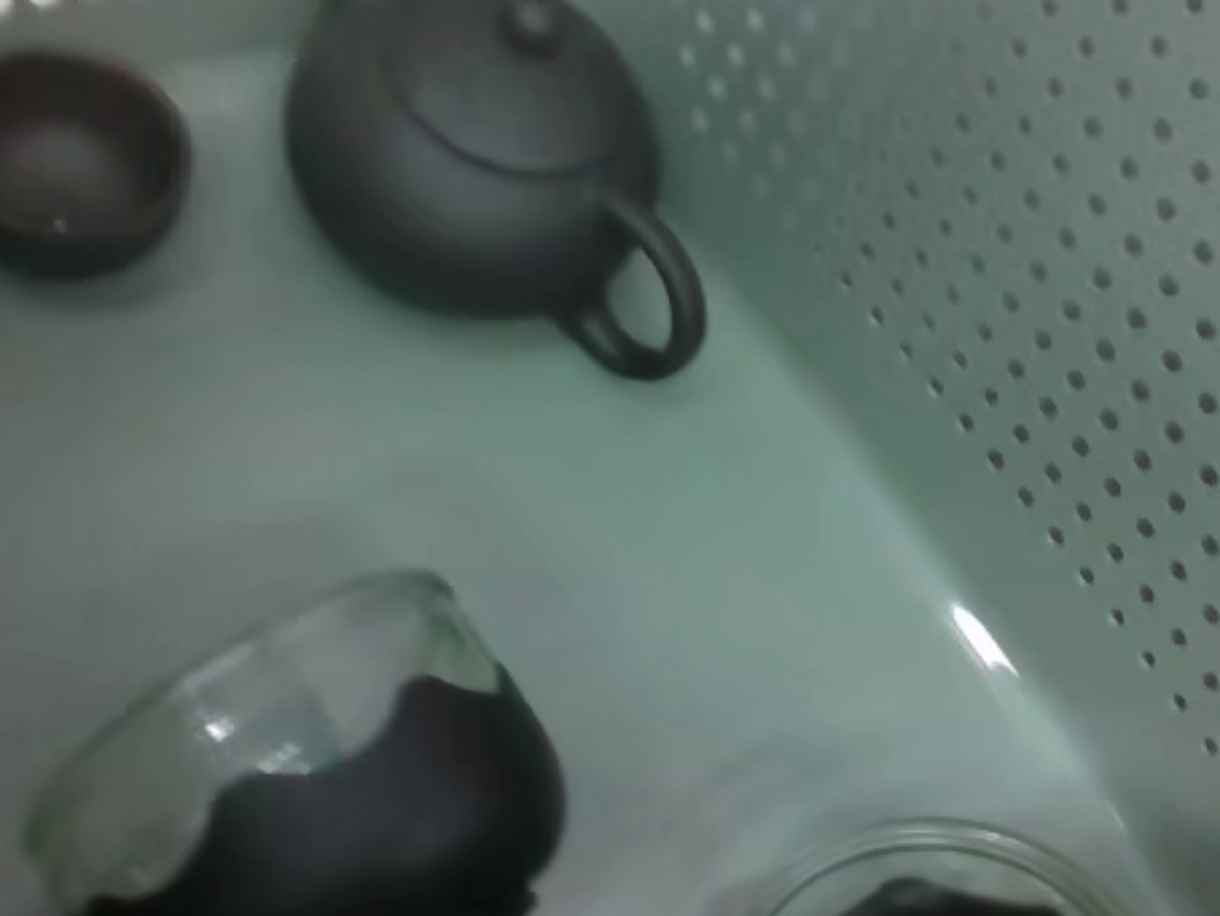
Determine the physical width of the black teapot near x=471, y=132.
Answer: 84 mm
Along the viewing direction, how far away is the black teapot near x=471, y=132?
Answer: 324 mm
